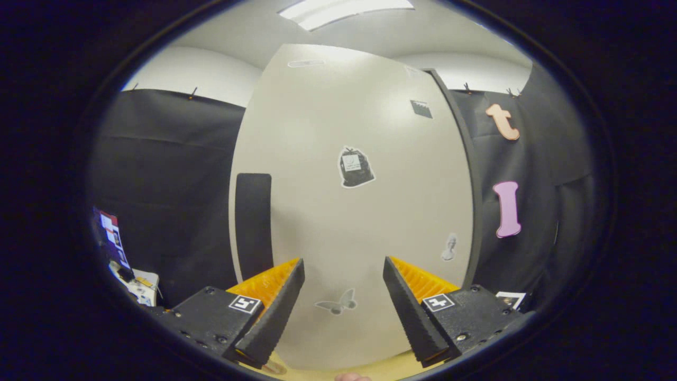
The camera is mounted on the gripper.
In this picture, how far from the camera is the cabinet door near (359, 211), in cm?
Estimated at 19 cm.

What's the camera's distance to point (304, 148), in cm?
I'd estimate 19 cm.

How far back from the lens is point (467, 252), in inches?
Roughly 9 in.

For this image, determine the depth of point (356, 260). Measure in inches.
7 in or so.

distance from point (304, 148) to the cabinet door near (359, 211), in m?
Somewhere around 0.11 m.

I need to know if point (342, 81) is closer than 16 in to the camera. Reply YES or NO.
YES

